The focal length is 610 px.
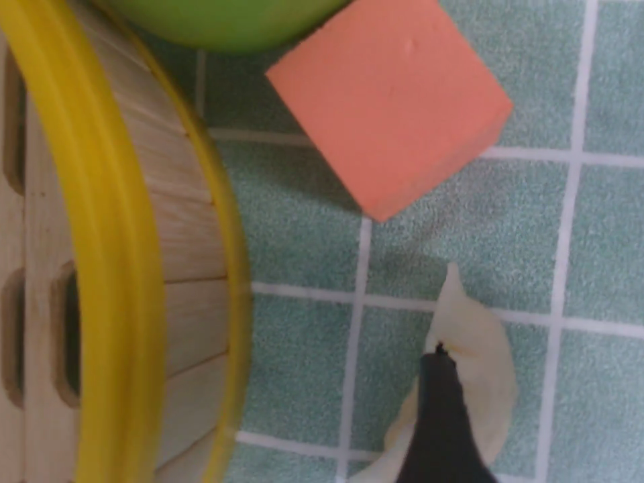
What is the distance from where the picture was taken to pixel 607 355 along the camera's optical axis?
0.474 ft

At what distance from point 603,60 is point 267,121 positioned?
83 millimetres

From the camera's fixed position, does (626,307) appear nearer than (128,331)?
No

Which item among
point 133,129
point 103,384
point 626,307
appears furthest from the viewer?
point 626,307

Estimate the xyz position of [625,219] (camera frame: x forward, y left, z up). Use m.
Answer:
(0.144, -0.072, 0.005)

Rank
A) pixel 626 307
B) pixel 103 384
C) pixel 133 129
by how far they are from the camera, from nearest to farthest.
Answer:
pixel 103 384 → pixel 133 129 → pixel 626 307

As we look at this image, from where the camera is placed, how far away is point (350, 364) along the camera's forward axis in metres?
0.155

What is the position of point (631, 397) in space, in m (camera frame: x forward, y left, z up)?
(0.143, -0.073, -0.037)

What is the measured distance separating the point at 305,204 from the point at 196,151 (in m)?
0.031

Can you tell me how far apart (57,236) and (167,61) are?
5.9cm

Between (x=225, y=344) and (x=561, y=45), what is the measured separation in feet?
0.350

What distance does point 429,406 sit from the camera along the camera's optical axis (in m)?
0.094

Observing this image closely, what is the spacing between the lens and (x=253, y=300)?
0.159m

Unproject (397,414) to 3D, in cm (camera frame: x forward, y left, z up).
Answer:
(15.2, -1.9, -4.3)

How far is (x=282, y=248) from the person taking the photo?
15.8 cm

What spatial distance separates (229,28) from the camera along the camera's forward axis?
119 mm

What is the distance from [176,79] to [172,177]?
47 millimetres

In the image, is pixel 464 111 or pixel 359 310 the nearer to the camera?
pixel 464 111

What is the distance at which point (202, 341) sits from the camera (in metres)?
0.129

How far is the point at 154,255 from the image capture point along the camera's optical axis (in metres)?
0.110

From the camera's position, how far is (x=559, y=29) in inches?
5.77

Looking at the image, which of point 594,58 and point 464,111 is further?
point 594,58
